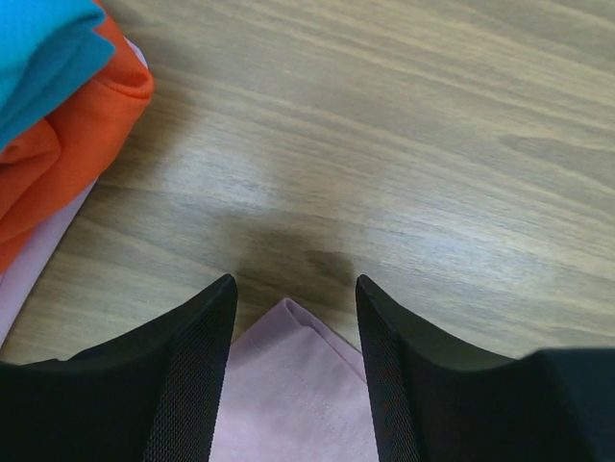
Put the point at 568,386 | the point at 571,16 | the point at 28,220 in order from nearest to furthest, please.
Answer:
the point at 568,386
the point at 28,220
the point at 571,16

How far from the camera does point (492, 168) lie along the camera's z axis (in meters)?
0.15

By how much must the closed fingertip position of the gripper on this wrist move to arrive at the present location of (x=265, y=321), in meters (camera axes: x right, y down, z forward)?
(-0.012, 0.018, 0.010)

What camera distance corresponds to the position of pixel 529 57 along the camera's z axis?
147mm

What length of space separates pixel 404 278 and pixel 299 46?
102 millimetres

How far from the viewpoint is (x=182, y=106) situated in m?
0.14

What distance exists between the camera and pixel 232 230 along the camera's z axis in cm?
15.3

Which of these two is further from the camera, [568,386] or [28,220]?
[28,220]

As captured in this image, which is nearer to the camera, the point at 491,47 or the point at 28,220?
the point at 28,220

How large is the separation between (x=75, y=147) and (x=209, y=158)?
0.156 feet

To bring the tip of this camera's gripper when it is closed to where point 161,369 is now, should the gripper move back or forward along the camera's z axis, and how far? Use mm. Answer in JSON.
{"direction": "back", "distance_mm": 72}

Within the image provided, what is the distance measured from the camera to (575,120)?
0.15 metres

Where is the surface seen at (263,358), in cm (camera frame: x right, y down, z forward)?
(-2.0, 5.3, 16.2)

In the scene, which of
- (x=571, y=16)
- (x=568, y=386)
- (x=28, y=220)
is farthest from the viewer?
(x=571, y=16)

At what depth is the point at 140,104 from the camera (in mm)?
117

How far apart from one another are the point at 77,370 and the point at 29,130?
0.245 feet

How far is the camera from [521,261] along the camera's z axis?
0.16 meters

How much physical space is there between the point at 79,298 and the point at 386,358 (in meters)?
0.13

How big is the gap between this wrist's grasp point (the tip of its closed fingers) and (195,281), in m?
0.04

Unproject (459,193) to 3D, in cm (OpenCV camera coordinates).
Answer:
(6.1, -1.7, 15.4)

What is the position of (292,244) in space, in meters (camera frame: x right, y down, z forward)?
(-0.007, 0.004, 0.155)

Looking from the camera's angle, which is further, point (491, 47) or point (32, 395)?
point (491, 47)

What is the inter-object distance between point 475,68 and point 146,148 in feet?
0.44

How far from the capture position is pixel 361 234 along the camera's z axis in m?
0.15

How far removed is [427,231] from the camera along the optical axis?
0.511ft

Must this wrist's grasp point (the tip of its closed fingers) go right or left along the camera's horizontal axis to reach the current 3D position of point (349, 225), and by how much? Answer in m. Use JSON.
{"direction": "right", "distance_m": 0.022}

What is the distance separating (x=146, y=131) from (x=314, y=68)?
0.07 meters
